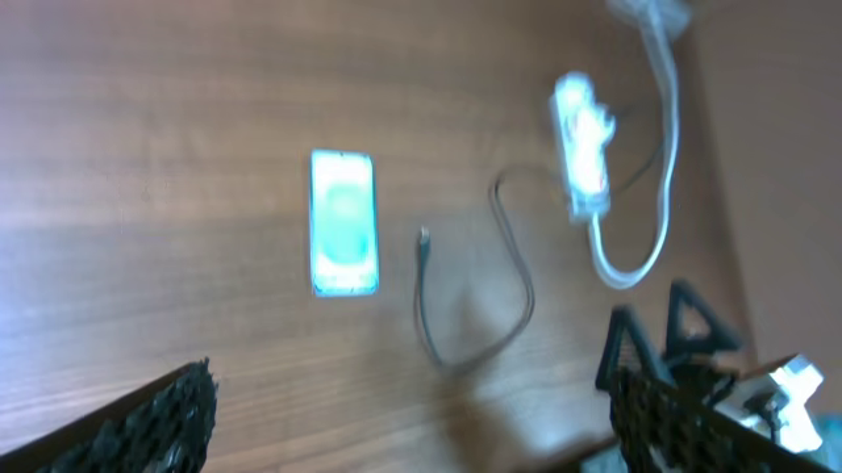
1. Give the distance from the end effector fingertips to the phone located at (344, 204).
0.383 meters
